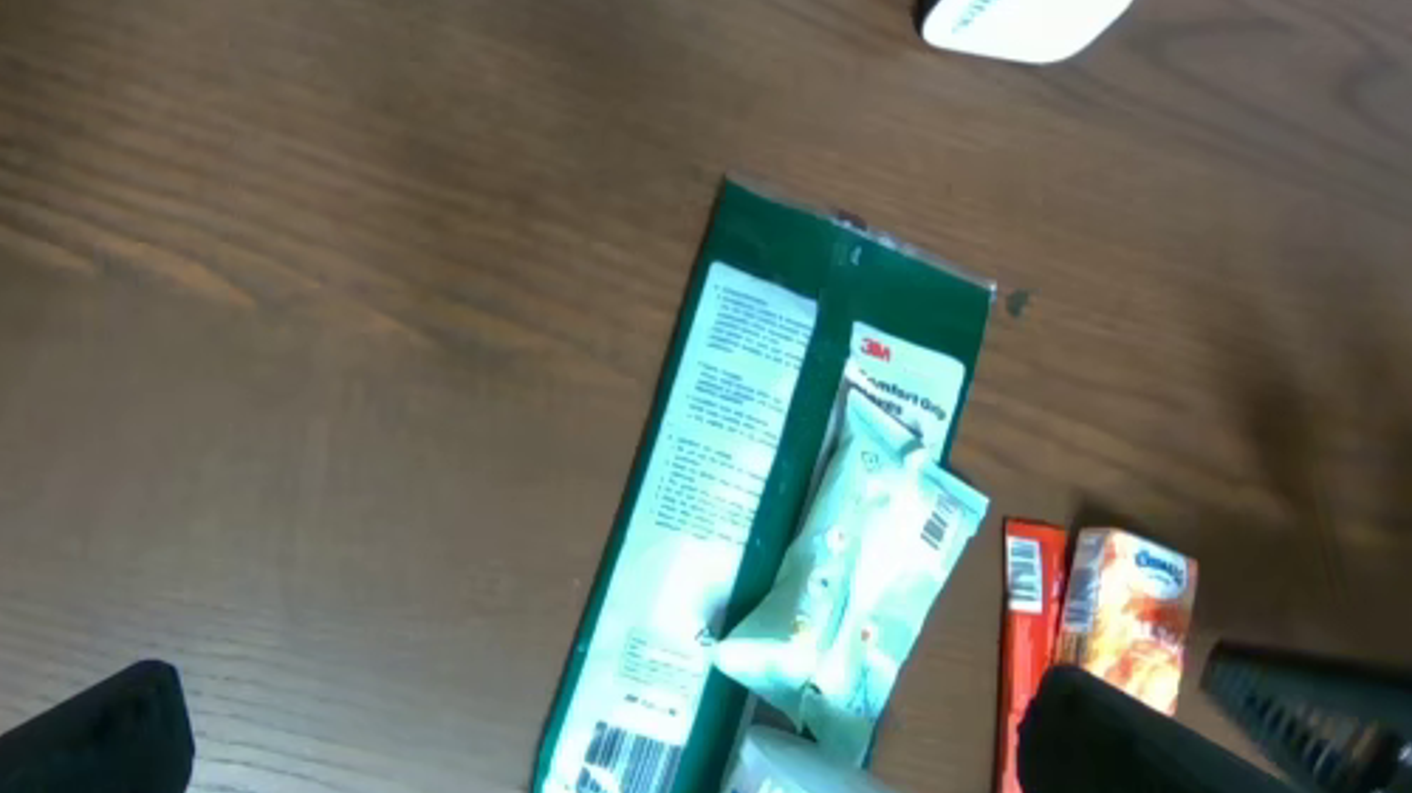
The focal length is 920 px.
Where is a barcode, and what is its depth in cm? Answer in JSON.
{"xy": [631, 760], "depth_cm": 36.0}
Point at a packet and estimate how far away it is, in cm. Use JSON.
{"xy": [820, 644], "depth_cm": 35.2}
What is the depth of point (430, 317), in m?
0.379
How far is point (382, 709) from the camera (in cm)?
35.4
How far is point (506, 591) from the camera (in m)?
0.371
